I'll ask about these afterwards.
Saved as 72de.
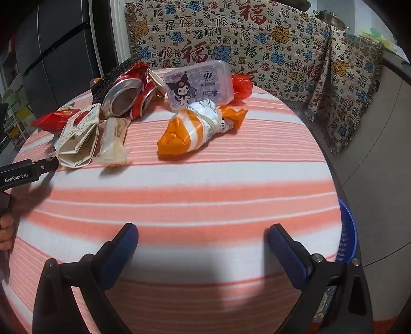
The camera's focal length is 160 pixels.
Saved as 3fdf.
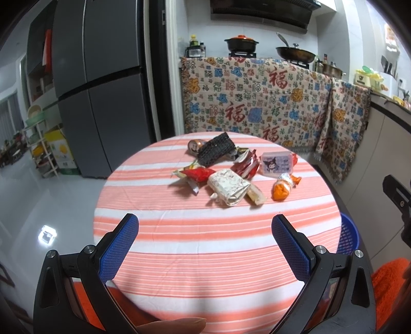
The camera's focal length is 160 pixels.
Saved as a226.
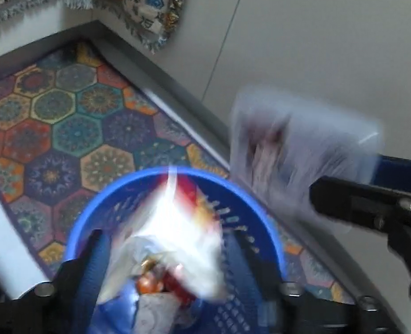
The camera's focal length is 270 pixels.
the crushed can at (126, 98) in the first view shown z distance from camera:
172 millimeters
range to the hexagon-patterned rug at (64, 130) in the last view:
582 millimeters
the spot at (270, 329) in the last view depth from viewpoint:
65 millimeters
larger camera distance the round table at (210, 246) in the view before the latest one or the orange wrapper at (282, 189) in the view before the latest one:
the orange wrapper
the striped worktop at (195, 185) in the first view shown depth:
144 millimeters
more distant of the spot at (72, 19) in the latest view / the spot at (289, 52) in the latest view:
the spot at (72, 19) in the latest view
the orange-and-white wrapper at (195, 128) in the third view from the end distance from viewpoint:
149 millimeters
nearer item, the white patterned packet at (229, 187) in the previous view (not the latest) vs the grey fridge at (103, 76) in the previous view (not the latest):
the white patterned packet
